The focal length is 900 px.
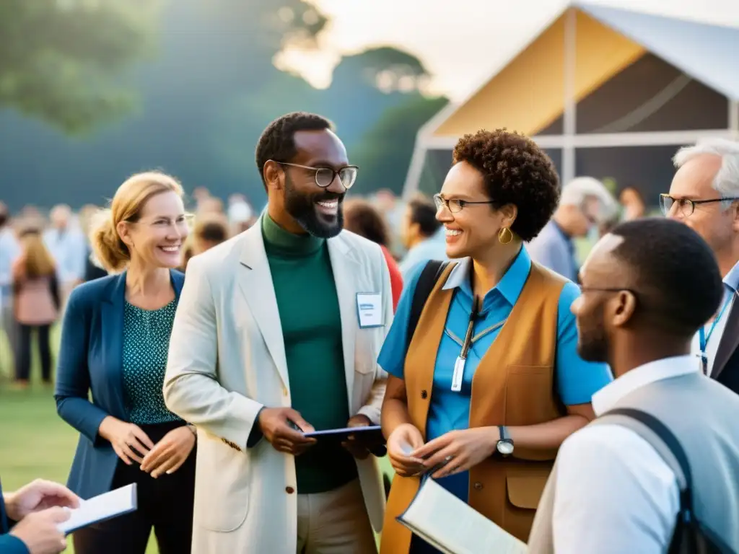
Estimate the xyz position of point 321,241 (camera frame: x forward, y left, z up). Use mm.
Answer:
(3066, 163, 121)

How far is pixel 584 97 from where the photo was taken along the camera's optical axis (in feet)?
48.8

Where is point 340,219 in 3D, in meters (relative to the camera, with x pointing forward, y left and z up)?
(2.98, 0.09, 0.19)

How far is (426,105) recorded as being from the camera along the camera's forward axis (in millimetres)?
51000

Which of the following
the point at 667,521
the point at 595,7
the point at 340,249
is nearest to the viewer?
the point at 667,521

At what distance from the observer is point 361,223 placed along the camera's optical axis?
6328 mm

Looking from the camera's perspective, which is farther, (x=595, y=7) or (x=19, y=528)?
(x=595, y=7)

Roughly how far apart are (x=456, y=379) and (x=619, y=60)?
1286 cm

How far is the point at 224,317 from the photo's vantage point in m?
2.83

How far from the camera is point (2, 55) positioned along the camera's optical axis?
3353 centimetres

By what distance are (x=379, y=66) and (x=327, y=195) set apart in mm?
51550

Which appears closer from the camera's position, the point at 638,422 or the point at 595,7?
the point at 638,422

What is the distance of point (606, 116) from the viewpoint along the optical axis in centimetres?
1467

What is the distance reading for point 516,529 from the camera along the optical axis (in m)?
2.43

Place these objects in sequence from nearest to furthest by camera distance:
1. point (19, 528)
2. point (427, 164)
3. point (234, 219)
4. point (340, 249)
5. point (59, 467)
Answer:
point (19, 528), point (340, 249), point (59, 467), point (234, 219), point (427, 164)

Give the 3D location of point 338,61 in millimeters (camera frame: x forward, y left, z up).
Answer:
(51812, 1763, 12379)

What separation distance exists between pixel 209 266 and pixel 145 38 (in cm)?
4122

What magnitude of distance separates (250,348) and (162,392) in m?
0.70

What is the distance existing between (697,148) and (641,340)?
5.25 feet

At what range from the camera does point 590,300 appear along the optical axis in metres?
1.72

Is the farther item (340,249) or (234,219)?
(234,219)

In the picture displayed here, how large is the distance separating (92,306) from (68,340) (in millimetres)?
159

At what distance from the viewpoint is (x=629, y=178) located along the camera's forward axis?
46.4 feet
